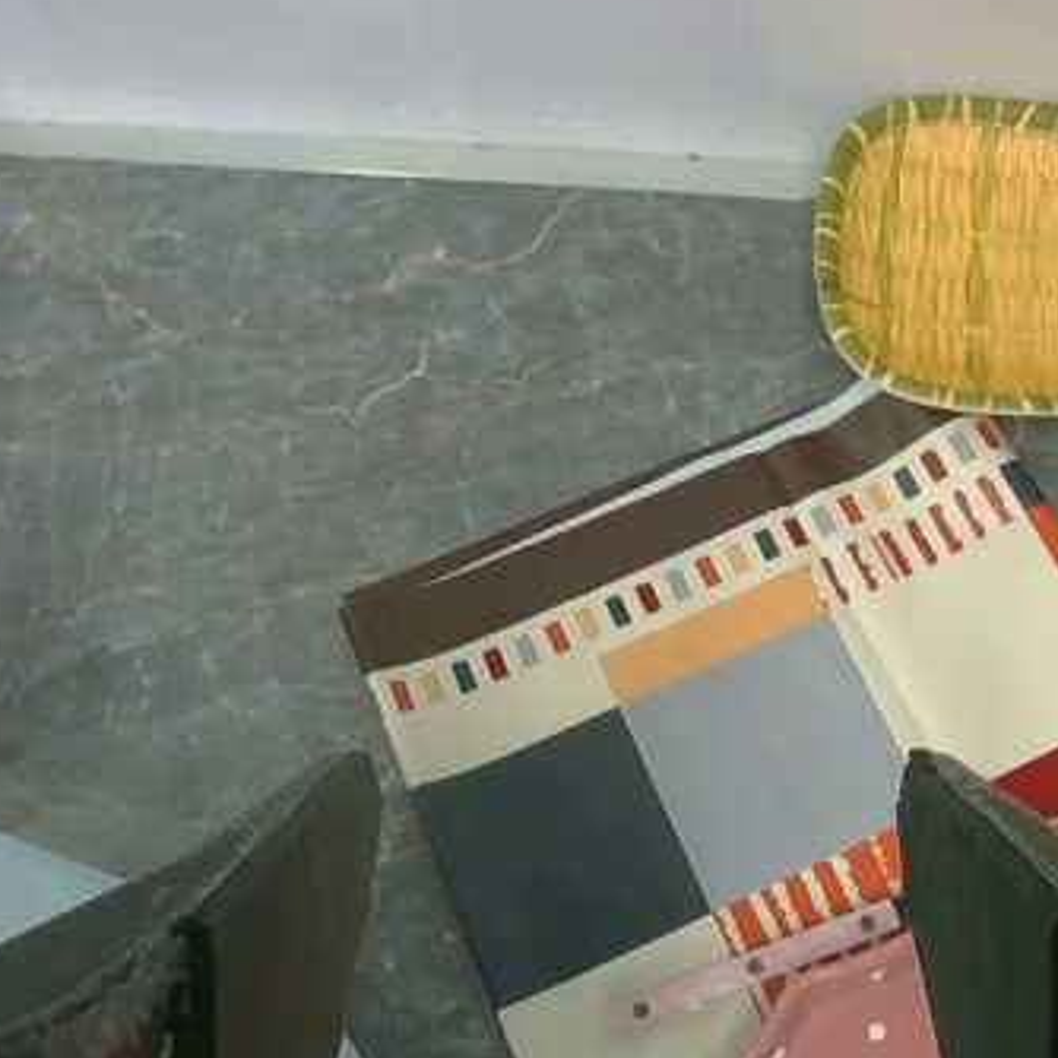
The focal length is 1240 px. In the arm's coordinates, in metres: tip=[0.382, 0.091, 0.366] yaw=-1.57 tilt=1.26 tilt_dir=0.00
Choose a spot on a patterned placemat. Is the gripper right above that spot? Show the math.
Patterned placemat: at (663, 695)
Where the gripper would land: (662, 1014)
Gap right in the picture ≈ 0.002 m
Gap up in the picture ≈ 0.127 m
Picture right, in the arm's axes = (cos(yaw), sin(yaw)) = (cos(-1.57), sin(-1.57)) = (0.001, -1.000)
Picture up, in the arm's axes = (-sin(yaw), cos(yaw)) = (1.000, 0.001)
Move = gap right · picture right + gap up · picture up = 0.002 · (0.001, -1.000) + 0.127 · (1.000, 0.001) = (0.127, -0.002) m
New position = tip + move = (0.382, 0.091) + (0.127, -0.002) = (0.509, 0.089) m
Distance to move = √(0.127² + (-0.002)²) = 0.127 m
Lined up (within 0.02 m)? 0.127 ≥ 0.02, so no
